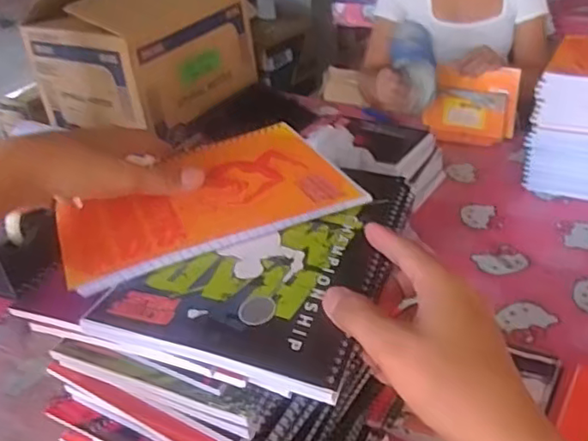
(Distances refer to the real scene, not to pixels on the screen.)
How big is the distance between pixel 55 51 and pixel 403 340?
1310 millimetres

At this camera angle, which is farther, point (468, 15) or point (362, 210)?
point (468, 15)

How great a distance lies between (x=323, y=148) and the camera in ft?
3.299

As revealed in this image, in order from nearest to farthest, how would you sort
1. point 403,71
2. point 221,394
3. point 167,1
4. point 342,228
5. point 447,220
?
point 221,394, point 342,228, point 447,220, point 403,71, point 167,1

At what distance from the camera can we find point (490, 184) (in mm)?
1206

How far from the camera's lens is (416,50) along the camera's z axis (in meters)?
1.261

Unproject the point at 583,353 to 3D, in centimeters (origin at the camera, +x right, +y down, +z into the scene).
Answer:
(38.5, 17.7, 81.9)

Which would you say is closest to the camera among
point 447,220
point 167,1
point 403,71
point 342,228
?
point 342,228

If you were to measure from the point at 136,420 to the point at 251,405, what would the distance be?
9.2 centimetres

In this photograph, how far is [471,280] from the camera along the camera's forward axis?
37.74 inches

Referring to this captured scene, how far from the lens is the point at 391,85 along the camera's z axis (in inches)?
51.64

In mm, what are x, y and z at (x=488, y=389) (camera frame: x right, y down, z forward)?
(89, 77, 281)

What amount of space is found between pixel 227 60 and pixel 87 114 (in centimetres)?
36.2

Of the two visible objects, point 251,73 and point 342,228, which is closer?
point 342,228

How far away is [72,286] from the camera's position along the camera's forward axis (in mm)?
365

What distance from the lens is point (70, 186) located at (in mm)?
384

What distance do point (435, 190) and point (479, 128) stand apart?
0.245 meters

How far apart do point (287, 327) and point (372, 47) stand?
52.24 inches

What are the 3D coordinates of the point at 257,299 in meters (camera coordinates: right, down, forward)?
(-0.021, 0.045, 0.352)

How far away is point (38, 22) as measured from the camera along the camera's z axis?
139.2cm

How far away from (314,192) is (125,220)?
0.434ft

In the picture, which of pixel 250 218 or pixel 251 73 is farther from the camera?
pixel 251 73

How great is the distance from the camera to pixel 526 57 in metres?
1.560
